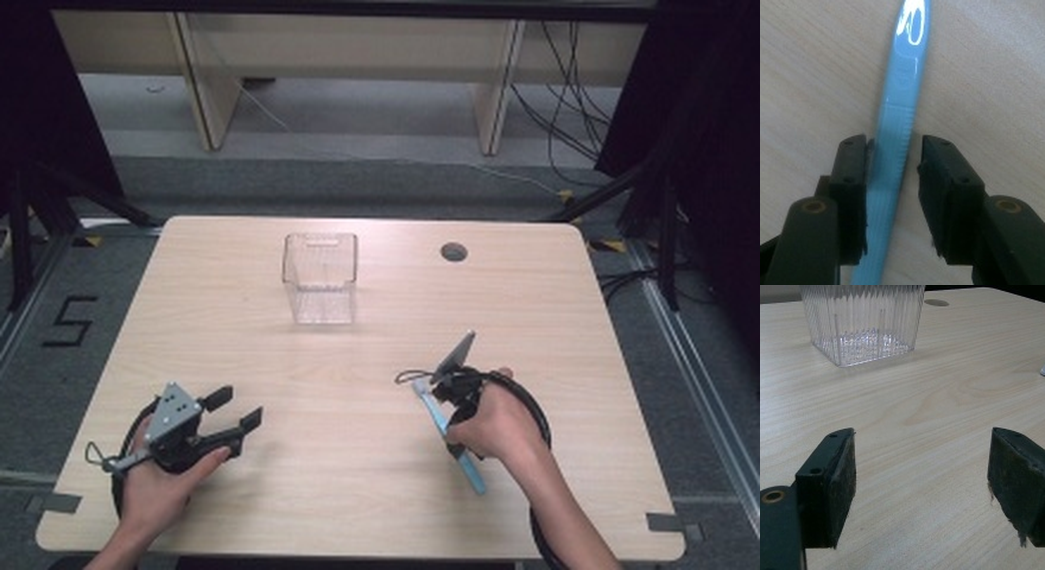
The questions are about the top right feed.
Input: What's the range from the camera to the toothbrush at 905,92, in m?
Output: It's 0.092 m away.
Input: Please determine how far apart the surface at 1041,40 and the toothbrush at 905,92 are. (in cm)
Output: ~5.7 cm
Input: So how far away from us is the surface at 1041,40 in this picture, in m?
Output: I'd say 0.112 m.
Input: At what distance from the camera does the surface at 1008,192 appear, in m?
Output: It's roughly 0.128 m from the lens.
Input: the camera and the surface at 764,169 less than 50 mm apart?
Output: nope
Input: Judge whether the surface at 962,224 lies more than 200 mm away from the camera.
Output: nope
